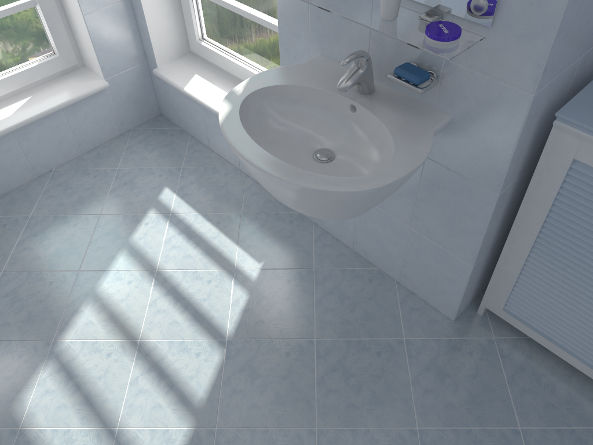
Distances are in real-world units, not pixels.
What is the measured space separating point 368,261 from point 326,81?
2.83 feet

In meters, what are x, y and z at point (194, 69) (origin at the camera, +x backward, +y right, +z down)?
(-2.64, -0.53, -0.78)

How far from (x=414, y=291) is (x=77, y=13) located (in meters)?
1.96

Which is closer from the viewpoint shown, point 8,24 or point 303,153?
point 303,153

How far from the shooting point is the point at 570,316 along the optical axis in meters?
1.66

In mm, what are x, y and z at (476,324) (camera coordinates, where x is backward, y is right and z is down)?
(-1952, 683, 386)

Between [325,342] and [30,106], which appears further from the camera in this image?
[30,106]

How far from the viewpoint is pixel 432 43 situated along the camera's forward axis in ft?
3.94

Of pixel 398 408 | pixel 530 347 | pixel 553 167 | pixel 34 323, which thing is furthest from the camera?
pixel 34 323

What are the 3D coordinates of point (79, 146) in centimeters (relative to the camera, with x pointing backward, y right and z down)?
(-269, -114, -40)

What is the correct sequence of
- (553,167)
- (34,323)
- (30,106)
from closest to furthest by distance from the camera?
(553,167)
(34,323)
(30,106)

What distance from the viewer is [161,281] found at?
7.00 ft

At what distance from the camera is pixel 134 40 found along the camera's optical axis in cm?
260

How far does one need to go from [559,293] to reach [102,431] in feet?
5.12

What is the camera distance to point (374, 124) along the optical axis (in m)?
1.48

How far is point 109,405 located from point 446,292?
4.15 ft

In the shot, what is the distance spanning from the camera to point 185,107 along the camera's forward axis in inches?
106

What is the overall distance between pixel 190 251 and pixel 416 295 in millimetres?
973

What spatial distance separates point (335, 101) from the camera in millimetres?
1571

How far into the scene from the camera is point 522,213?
157 centimetres

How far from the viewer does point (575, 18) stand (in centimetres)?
116

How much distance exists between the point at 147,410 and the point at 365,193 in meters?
1.10

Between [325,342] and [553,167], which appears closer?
[553,167]
